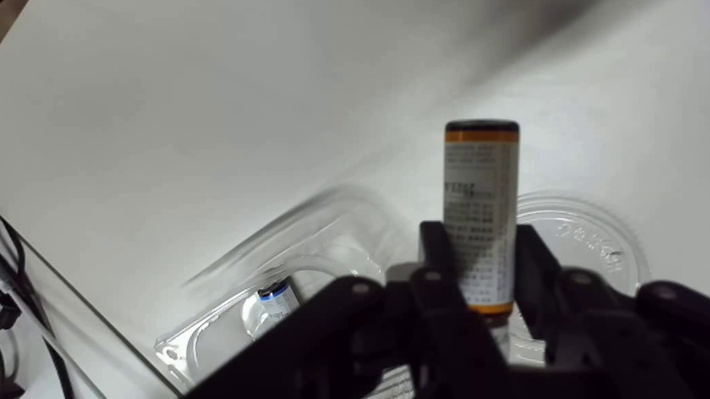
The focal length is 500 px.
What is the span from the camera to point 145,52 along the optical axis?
0.356 metres

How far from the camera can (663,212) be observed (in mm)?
294

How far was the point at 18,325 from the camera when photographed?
53.4 centimetres

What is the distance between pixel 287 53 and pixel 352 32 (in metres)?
0.046

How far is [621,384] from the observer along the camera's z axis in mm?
81

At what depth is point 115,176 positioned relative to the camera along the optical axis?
0.414m

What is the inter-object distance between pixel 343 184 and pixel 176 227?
0.154 m

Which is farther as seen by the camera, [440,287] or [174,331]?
[174,331]

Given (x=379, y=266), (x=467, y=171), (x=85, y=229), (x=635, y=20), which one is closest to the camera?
(x=467, y=171)

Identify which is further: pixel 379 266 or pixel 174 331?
pixel 174 331

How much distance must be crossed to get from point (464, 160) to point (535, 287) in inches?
1.68

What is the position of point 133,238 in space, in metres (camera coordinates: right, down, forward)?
(-0.185, 0.033, 0.437)

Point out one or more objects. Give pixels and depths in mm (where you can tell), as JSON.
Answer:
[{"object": "vial", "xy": [481, 204], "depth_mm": 148}, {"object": "clear plastic tray", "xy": [338, 201]}]

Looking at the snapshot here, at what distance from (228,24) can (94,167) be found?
0.178 meters

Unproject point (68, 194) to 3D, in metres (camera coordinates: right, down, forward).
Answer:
(-0.238, -0.004, 0.437)

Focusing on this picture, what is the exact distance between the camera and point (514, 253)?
0.154 meters

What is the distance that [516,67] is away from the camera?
28.4cm

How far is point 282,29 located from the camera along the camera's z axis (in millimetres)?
319
